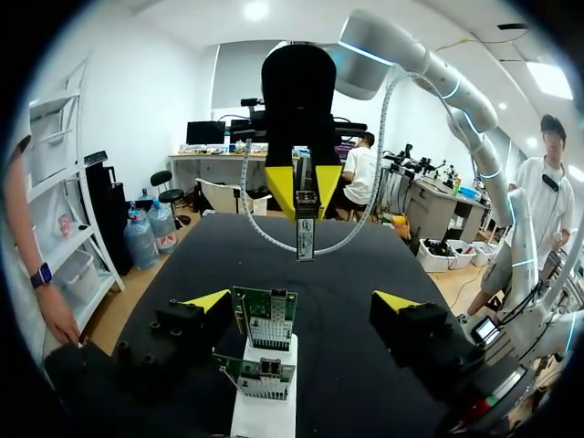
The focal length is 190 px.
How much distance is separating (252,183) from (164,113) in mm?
1768

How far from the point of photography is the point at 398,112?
240.8cm

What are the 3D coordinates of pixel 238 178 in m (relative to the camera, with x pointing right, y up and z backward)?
(-0.991, 0.715, -2.891)

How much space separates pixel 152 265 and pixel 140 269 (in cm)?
13.2

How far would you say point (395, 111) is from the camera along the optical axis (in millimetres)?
2413

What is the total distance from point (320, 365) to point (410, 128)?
3342 mm

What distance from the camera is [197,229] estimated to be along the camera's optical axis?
526 mm

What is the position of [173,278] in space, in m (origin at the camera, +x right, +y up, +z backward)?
(-0.277, -0.121, -0.340)

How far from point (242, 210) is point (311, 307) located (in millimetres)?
1179

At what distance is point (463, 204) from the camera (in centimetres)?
172.3

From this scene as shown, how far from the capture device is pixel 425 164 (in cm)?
170.7

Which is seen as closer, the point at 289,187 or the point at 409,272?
the point at 289,187

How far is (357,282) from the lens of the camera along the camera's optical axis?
40.3cm

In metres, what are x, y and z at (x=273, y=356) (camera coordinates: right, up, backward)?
(-0.039, -0.186, -0.220)

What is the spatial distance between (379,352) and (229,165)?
3.07 m

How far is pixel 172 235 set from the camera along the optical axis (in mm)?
1481

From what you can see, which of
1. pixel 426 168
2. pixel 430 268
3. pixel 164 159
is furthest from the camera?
pixel 164 159

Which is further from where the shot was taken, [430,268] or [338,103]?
[338,103]

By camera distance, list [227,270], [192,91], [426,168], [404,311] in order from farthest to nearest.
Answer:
1. [192,91]
2. [426,168]
3. [227,270]
4. [404,311]

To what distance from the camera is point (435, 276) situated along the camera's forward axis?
4.993 ft

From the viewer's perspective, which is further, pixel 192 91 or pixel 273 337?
pixel 192 91

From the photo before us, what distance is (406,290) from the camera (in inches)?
14.98

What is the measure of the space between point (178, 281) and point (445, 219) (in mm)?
2189
